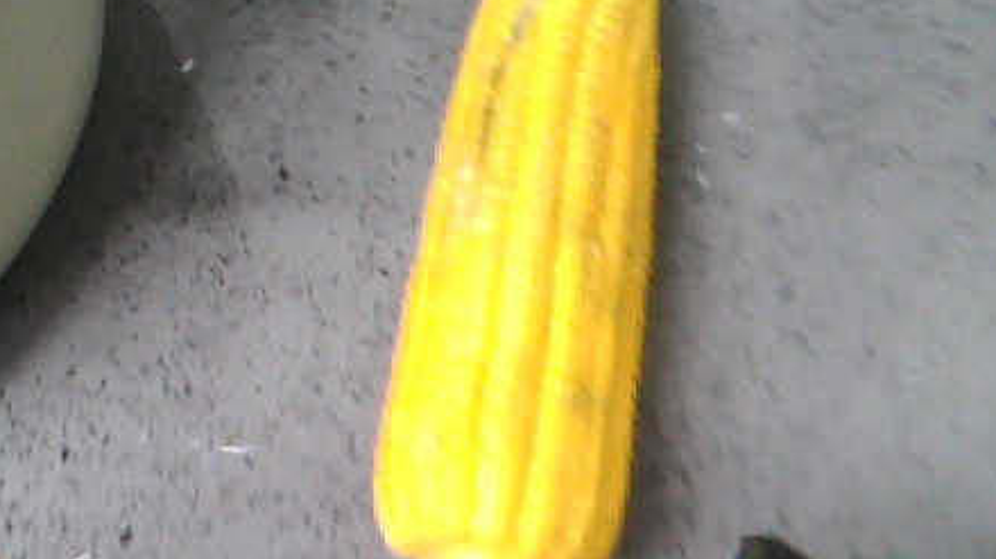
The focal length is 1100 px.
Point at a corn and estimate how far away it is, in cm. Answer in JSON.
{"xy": [503, 456], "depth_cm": 20.3}
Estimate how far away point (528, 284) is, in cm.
21.4
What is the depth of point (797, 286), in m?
0.257
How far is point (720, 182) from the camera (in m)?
0.271
